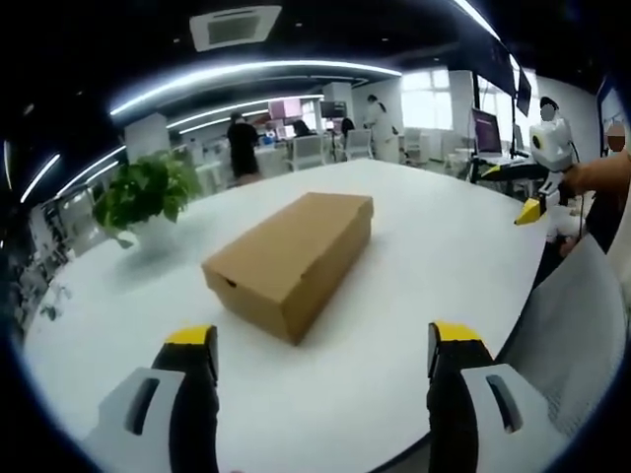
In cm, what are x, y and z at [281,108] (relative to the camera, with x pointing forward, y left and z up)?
(298.9, 69.9, 211.8)

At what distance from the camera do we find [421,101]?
4.068 meters

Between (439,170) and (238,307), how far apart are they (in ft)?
14.686

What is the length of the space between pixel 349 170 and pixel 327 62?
420.8 cm

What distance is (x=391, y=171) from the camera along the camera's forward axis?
953 millimetres

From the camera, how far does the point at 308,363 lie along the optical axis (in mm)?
215

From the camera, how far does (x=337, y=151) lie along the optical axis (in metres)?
3.673

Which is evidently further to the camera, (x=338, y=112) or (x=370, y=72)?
(x=370, y=72)

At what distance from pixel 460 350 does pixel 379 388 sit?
0.154 meters

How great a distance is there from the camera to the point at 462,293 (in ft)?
0.879

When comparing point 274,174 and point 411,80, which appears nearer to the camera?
point 274,174

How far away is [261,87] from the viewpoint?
4.631 m

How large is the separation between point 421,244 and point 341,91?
687.7cm

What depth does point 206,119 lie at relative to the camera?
457.4cm

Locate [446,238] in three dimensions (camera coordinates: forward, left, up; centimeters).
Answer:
(40.5, -27.2, -0.8)

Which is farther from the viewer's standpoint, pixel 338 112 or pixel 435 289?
pixel 338 112

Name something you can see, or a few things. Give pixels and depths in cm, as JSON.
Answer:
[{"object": "shoe box", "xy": [294, 261], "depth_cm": 24.7}, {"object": "white table", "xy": [434, 245], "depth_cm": 38.9}]

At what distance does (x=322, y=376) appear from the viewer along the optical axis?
0.197 m
